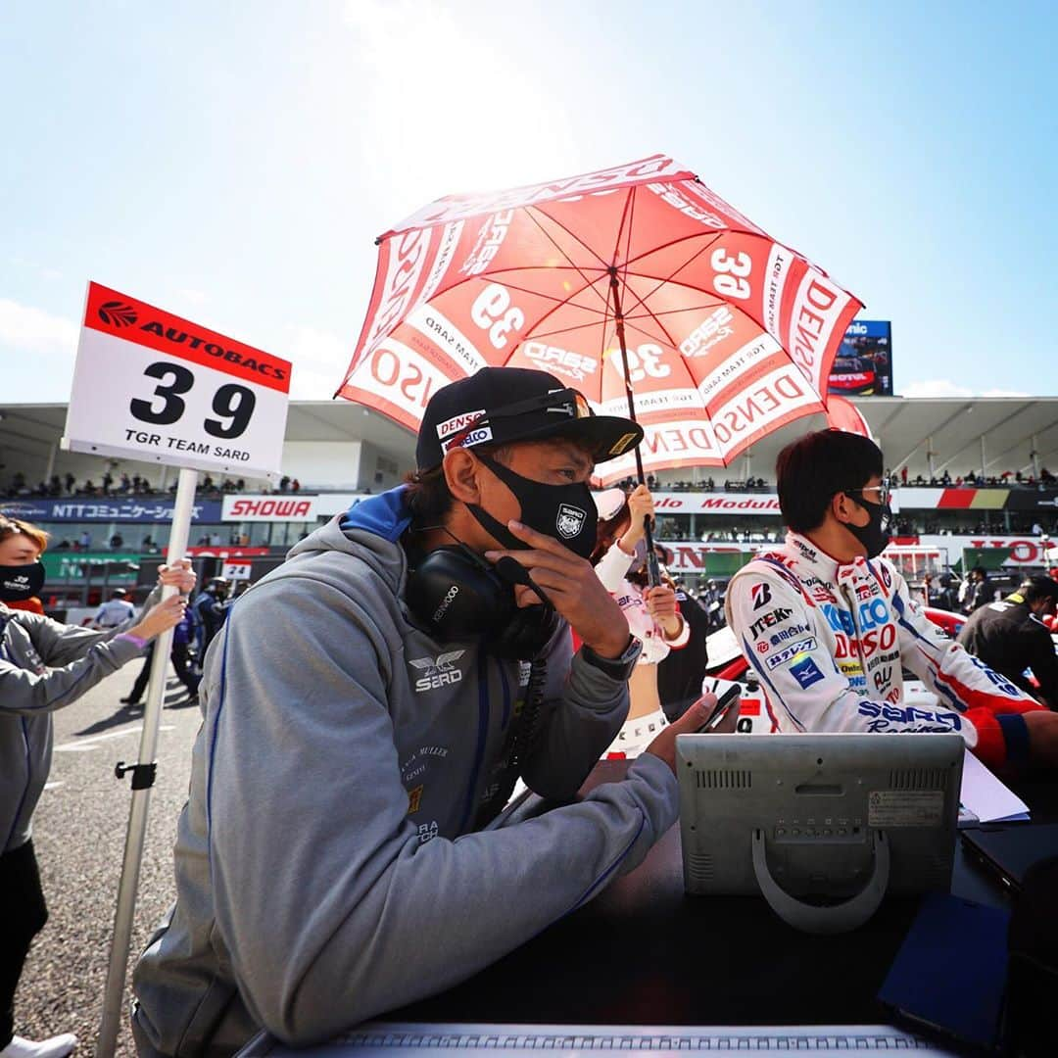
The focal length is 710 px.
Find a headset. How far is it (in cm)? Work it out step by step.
Pixel: (479, 602)
Edge pixels: (410, 570), (552, 636)
Size in the image = sqrt((552 - 410)^2 + (636 - 570)^2) = 157 px
Physical size ≈ 15.5 cm
Distance from the camera = focal length * physical size / size in the image = 710 * 15.5 / 157 = 70.1 cm
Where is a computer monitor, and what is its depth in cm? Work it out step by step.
Pixel: (818, 820)
Edge pixels: (680, 822), (955, 818)
Size in the image = sqrt((955 - 680)^2 + (822 - 818)^2) = 275 px
Physical size ≈ 24.1 cm
Distance from the camera = focal length * physical size / size in the image = 710 * 24.1 / 275 = 62.2 cm
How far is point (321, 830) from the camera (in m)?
0.503
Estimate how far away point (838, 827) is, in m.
0.626
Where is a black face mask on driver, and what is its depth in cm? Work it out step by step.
Pixel: (544, 511)
Edge pixels: (467, 504), (595, 527)
Size in the image = sqrt((595 - 467)^2 + (527 - 504)^2) = 130 px
Physical size ≈ 14.6 cm
Distance from the camera = focal length * physical size / size in the image = 710 * 14.6 / 130 = 79.7 cm
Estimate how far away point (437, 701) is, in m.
0.714
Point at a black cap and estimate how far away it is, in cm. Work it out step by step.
Pixel: (516, 415)
Edge pixels: (425, 413), (642, 426)
Size in the image = sqrt((642 - 425)^2 + (426 - 413)^2) = 217 px
Physical size ≈ 24.1 cm
Distance from the camera = focal length * physical size / size in the image = 710 * 24.1 / 217 = 78.9 cm
